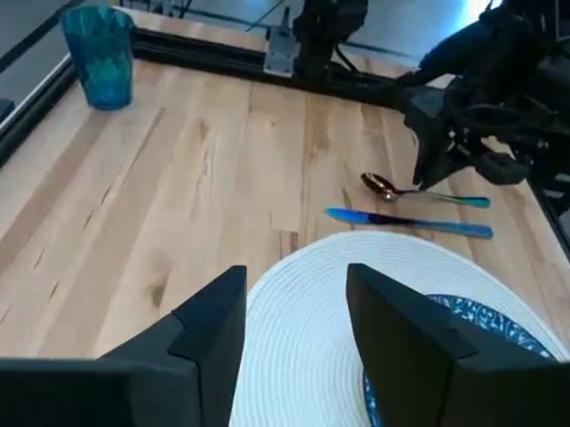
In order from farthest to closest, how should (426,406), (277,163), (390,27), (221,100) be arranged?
(390,27), (221,100), (277,163), (426,406)

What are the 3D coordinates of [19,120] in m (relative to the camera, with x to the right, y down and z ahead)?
(-0.333, -0.117, 0.464)

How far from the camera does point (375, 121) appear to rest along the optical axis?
65.1 cm

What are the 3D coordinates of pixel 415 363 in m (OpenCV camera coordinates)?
(0.024, 0.028, 0.071)

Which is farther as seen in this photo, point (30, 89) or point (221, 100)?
point (30, 89)

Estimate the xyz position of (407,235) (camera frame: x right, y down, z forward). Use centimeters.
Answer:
(15.3, 2.8, 48.9)

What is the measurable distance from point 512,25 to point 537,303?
308 mm

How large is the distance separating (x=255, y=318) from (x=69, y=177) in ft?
0.921

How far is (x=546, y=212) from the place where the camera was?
0.579 meters

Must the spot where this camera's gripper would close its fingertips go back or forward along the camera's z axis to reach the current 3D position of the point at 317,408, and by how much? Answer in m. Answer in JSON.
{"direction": "forward", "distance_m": 0.221}

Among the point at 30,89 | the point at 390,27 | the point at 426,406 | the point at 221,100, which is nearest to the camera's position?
the point at 426,406

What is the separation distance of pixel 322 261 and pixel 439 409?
37.3cm

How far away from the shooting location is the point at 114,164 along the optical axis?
0.473 m

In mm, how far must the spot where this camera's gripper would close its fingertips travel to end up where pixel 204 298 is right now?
36

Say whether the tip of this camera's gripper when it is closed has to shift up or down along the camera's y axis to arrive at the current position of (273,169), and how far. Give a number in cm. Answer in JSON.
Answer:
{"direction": "up", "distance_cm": 8.0}

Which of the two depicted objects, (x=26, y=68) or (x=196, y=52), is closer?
(x=196, y=52)

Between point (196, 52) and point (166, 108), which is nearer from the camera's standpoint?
point (166, 108)

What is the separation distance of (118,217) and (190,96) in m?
0.261

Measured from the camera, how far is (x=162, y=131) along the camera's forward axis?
1.745ft

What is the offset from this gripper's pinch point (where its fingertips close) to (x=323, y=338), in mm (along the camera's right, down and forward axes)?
(33, 102, 265)

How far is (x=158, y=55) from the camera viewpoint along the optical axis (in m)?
0.643

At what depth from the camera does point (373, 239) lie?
1.556ft

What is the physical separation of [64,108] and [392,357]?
583 mm

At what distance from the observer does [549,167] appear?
0.746 metres

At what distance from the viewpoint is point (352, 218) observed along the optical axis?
1.608 feet

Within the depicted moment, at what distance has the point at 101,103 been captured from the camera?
53.2 centimetres

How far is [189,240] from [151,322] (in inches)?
4.00
